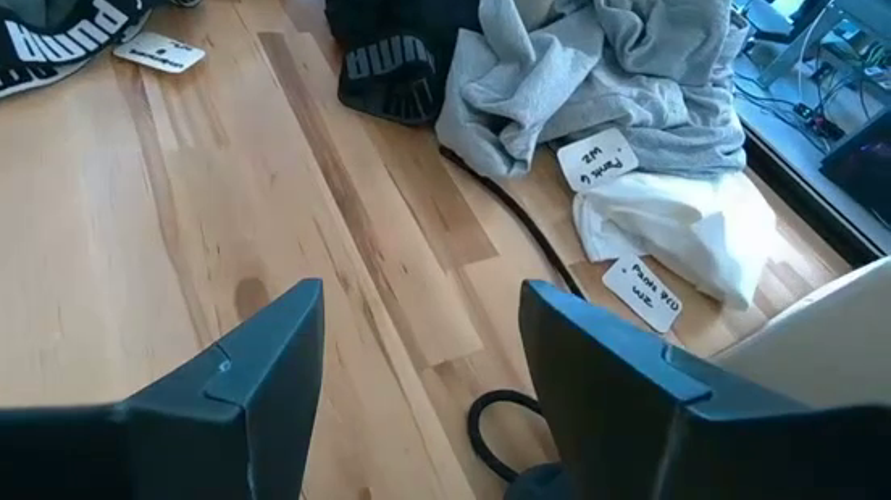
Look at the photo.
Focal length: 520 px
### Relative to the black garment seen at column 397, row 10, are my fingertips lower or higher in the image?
In the image, the fingertips appear lower than the black garment seen at column 397, row 10.

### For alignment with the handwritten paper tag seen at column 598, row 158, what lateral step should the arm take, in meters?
Maybe 0.141 meters right.

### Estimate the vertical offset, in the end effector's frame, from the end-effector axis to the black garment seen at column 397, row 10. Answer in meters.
Go 0.060 meters up.

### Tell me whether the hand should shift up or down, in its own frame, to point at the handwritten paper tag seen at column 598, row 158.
Shift down.

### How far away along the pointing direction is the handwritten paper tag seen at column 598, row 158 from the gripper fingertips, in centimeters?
26.5 centimeters or so.

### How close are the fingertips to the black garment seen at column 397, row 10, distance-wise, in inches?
Distance is 12.6 inches.

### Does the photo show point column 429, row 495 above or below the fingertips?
Point column 429, row 495 appears below the fingertips in the photo.

